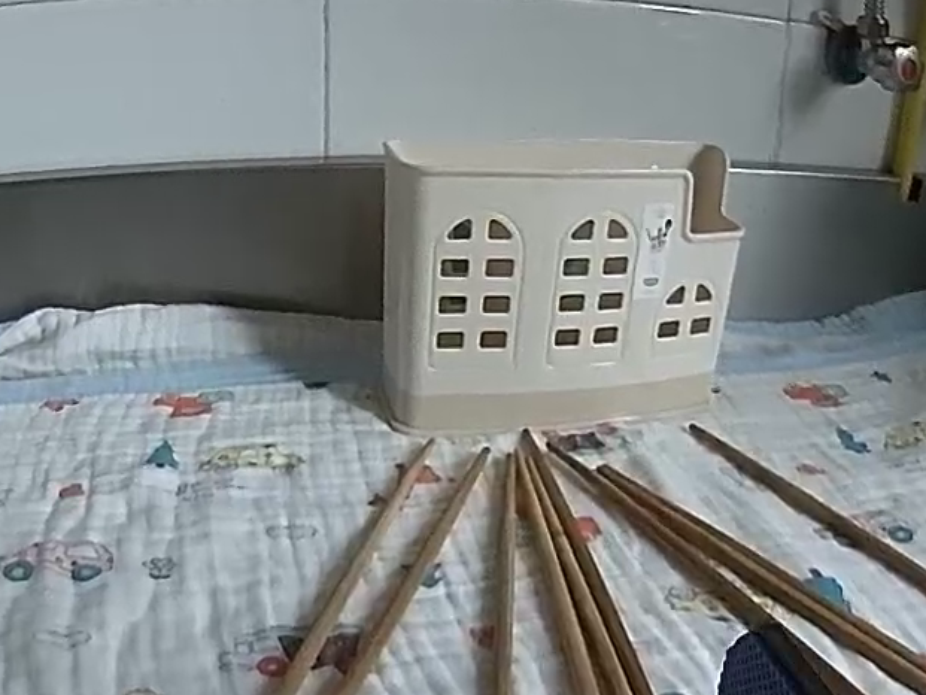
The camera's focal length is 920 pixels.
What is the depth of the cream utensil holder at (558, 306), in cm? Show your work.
Actual size ≈ 15.2 cm
Opposite edges: (560, 143), (560, 425)
Size in the image = 425 - 143 = 282 px
Distance = focal length · actual size / size in the image = 920 · 15.2 / 282 = 49.6 cm
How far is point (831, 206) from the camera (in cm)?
60.2
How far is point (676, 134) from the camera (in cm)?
59.3
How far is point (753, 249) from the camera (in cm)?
60.6
